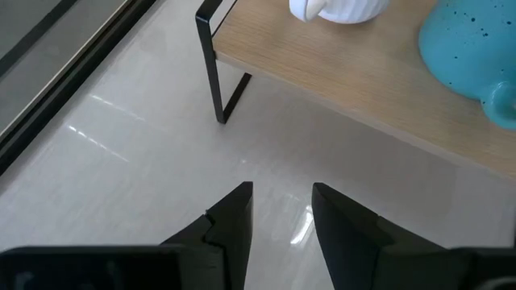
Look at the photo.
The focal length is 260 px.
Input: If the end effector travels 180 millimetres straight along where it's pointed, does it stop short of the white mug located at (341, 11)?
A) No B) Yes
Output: A
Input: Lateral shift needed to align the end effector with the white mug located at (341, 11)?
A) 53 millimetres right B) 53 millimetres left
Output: A
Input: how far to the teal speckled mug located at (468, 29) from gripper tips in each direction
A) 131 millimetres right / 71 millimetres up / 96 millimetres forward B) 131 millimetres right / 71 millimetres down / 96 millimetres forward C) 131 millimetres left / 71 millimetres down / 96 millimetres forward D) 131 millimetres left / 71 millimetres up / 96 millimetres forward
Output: A
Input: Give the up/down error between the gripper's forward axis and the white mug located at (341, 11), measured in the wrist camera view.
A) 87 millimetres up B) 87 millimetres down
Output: A
